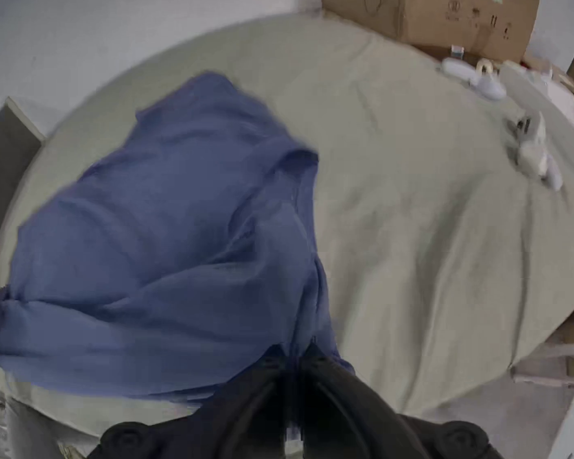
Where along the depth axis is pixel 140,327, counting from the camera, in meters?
Relative to the camera, pixel 140,327 sits at a depth of 0.162m.
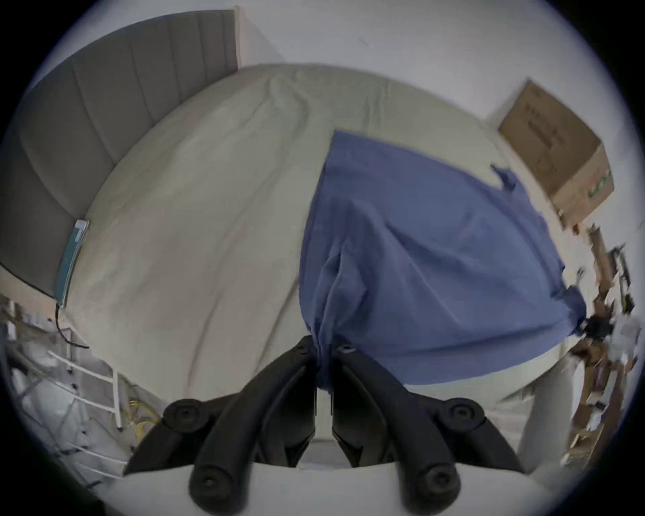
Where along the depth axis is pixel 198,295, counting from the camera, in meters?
Relative to the camera, pixel 198,295 sits at a depth of 0.150m.
